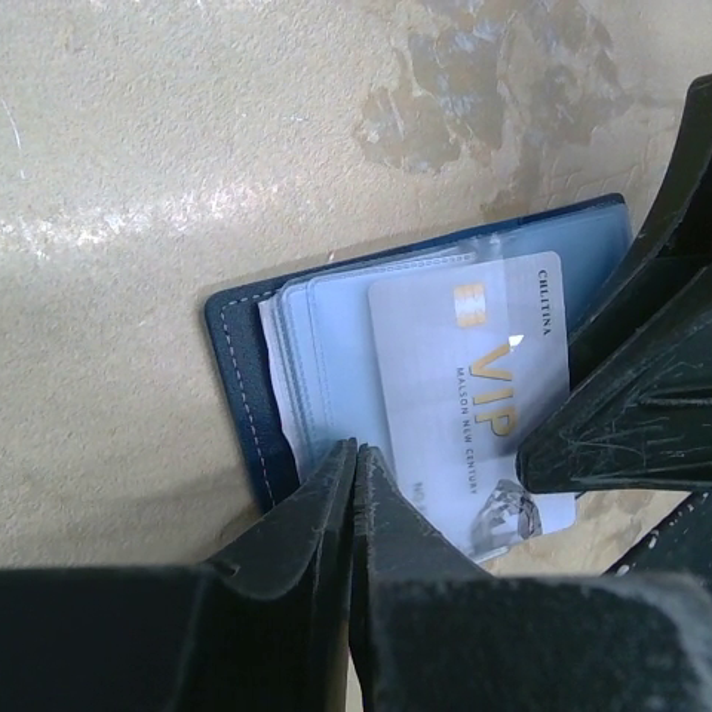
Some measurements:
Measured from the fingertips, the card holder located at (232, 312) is 47 mm away.
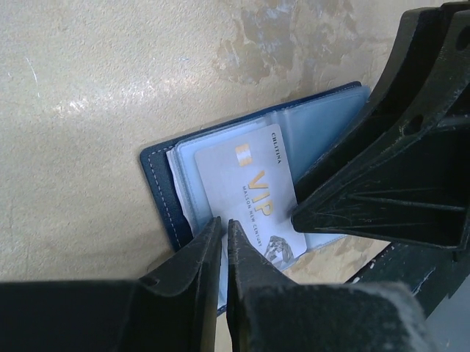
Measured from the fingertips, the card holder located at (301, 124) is 77 mm away.
